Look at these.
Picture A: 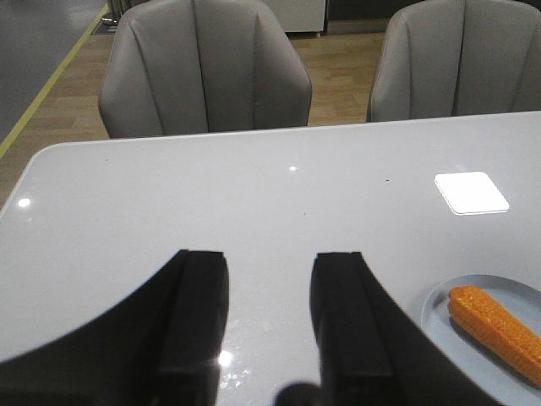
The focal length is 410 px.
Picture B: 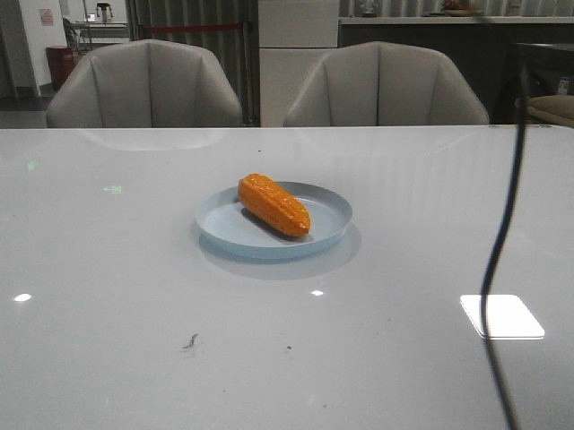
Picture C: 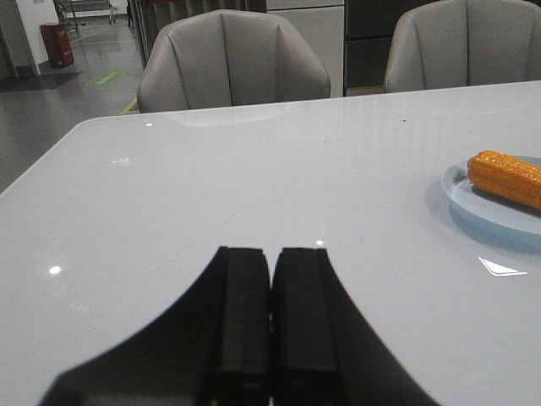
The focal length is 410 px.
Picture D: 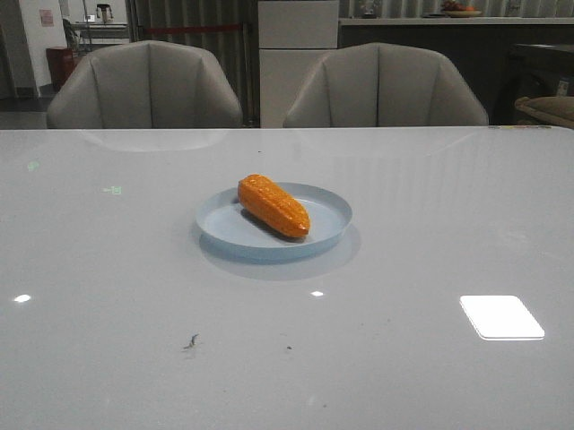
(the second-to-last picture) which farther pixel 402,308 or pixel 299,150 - pixel 299,150
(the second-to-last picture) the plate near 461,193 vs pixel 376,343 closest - pixel 376,343
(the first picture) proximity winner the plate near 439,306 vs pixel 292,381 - pixel 292,381
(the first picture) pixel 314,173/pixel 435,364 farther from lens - pixel 314,173
